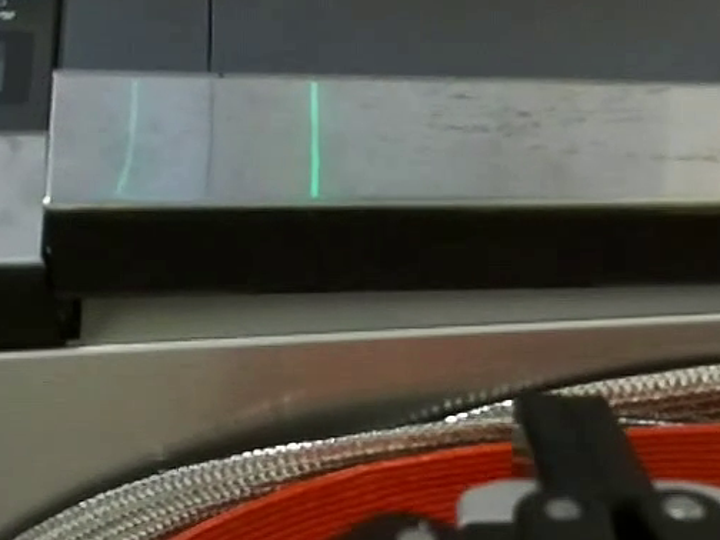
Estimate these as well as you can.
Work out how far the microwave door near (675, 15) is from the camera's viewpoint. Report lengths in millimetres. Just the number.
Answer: 280
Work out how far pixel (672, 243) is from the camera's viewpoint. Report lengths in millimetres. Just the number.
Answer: 245
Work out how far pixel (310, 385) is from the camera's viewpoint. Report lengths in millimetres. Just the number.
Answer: 269
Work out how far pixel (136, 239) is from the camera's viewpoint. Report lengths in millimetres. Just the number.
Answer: 222
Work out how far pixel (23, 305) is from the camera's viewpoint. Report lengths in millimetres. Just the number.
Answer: 231
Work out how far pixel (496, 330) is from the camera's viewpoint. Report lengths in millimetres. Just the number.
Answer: 260
